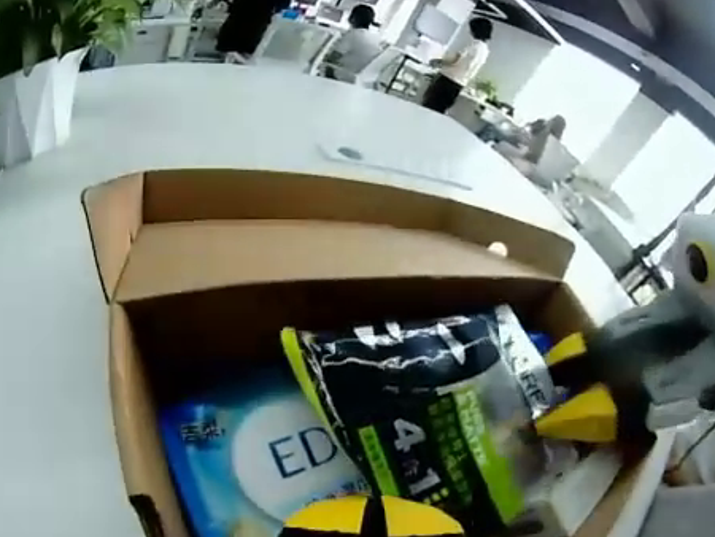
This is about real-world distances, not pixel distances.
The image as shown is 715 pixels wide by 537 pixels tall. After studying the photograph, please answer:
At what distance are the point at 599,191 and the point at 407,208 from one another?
4.28 meters

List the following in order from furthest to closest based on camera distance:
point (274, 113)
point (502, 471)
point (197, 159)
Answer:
point (274, 113), point (197, 159), point (502, 471)

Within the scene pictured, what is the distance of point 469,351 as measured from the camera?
6.75 inches

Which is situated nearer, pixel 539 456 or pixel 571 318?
pixel 539 456

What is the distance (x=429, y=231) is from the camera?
353mm

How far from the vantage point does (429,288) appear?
6.73 inches

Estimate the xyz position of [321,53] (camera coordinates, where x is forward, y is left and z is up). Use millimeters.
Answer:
(1770, 233, 1353)

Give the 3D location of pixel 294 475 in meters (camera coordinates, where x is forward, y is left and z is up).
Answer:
(0.123, 0.028, -0.087)

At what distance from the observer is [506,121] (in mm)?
3461

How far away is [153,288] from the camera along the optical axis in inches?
4.08

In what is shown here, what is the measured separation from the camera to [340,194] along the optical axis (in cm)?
29.4

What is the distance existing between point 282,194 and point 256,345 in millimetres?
157

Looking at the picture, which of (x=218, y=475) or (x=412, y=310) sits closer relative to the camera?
(x=218, y=475)

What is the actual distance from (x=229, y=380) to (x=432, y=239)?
0.21 metres

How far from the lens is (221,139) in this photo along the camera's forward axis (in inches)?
15.45

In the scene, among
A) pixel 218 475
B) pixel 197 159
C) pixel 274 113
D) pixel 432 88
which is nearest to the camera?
pixel 218 475

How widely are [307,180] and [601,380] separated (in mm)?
259

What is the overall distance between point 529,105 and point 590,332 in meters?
5.14

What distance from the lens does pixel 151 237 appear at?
0.572 feet

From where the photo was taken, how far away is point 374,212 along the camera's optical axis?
1.039 ft

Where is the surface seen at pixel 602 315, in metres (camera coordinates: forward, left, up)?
(0.483, -0.437, -0.061)

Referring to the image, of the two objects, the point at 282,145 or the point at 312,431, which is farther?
the point at 282,145
